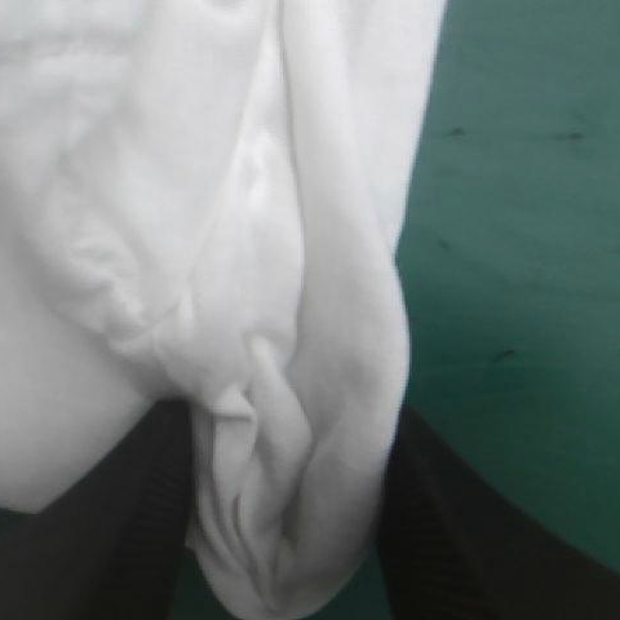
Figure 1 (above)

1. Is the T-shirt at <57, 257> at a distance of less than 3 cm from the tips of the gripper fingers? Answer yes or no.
no
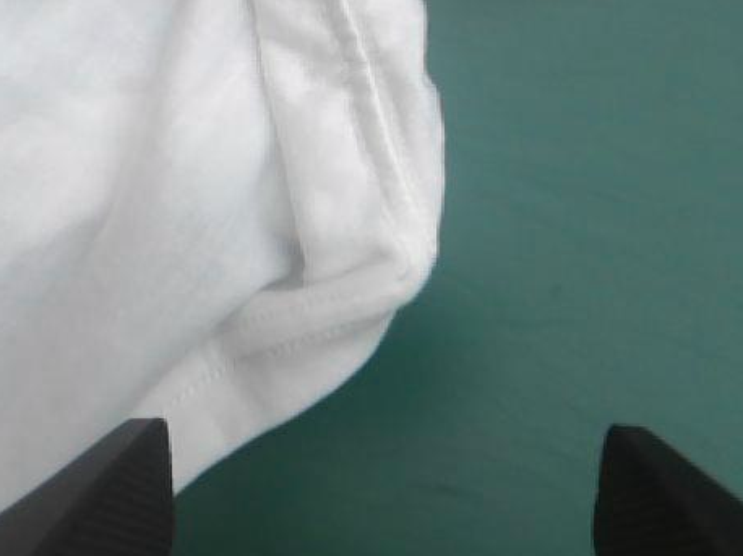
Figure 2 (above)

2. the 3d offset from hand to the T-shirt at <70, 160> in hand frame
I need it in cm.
6.6 to the left, 3.4 up and 6.4 forward
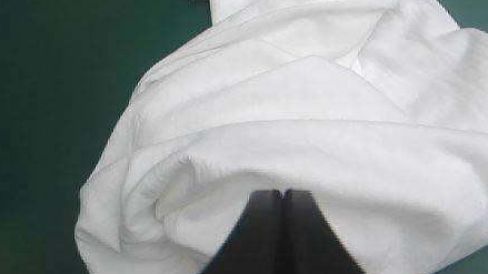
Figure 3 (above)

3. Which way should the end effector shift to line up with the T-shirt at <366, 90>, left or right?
right
